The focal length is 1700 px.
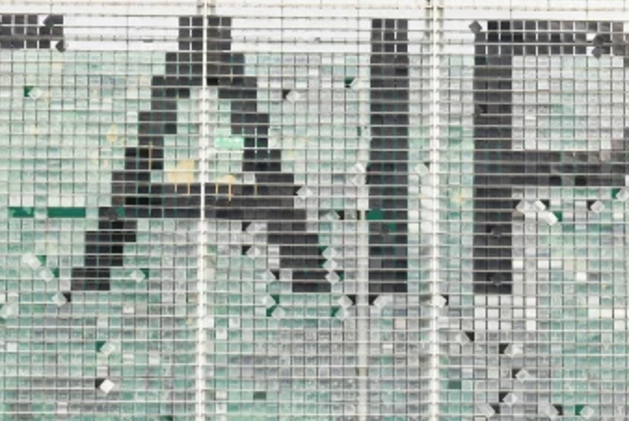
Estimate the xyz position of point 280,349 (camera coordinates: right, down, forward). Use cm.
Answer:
(-46, 183, 2253)

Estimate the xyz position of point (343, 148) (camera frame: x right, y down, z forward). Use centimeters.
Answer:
(39, -83, 2271)

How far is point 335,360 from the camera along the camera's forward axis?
22.5 metres

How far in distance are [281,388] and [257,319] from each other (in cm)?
96

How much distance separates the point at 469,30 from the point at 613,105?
7.09ft

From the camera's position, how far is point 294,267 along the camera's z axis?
22593mm

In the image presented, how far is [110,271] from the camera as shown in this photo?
22728 mm

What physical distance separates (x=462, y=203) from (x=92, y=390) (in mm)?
5472

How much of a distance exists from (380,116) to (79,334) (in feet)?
16.1

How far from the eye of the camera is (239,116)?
22846 mm

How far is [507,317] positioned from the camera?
22399 mm

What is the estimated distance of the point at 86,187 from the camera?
2286cm

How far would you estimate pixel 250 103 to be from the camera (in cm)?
2287

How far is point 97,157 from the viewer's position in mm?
22904

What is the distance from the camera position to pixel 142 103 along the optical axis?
2297cm

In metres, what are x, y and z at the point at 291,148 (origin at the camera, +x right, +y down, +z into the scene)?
(-0.30, -0.83, 22.73)

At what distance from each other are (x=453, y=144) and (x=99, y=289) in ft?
16.6

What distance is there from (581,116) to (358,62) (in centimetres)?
307
